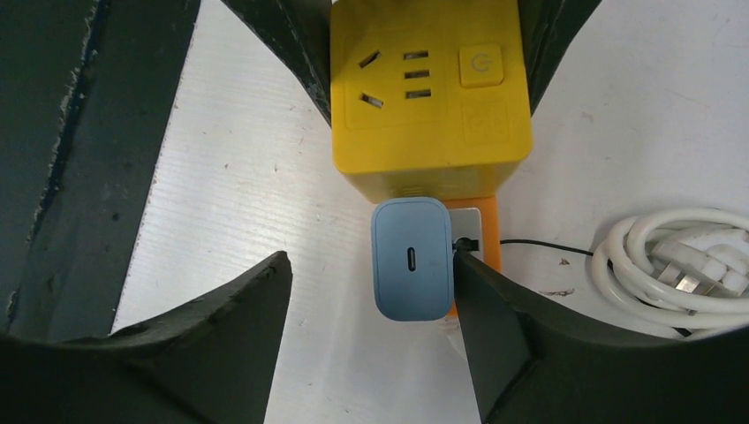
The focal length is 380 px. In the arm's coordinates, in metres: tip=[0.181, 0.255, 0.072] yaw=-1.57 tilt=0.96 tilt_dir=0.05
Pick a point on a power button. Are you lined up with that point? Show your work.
Power button: at (480, 57)
Going straight down, the gripper lands at: (371, 260)
Gap right in the image ≈ 0.036 m
Gap up in the image ≈ 0.060 m
Image right, in the arm's axes = (cos(yaw), sin(yaw)) = (cos(-1.57), sin(-1.57)) = (0.001, -1.000)
Image up, in the arm's axes = (-sin(yaw), cos(yaw)) = (1.000, 0.001)
Move = gap right * image right + gap up * image up = 0.036 * (0.001, -1.000) + 0.060 * (1.000, 0.001) = (0.060, -0.036) m
Target = tip + move = (0.181, 0.255) + (0.060, -0.036) = (0.241, 0.219) m
Length of the move = sqrt(0.060^2 + (-0.036)^2) = 0.070 m
Lined up (within 0.02 m)? 0.070 >= 0.02, so no
